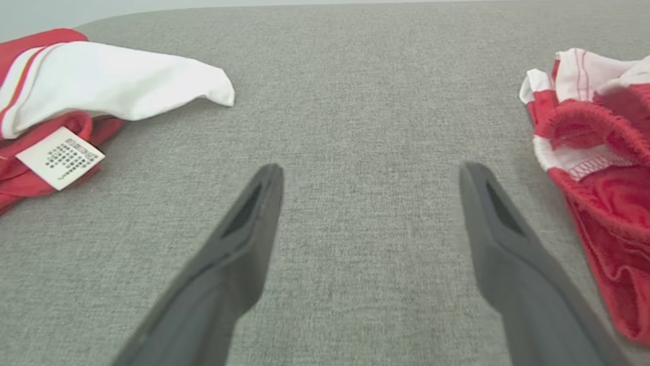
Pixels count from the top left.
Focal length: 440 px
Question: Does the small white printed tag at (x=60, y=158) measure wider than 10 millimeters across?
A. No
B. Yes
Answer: B. Yes

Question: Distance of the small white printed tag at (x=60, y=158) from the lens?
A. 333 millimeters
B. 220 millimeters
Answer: B. 220 millimeters

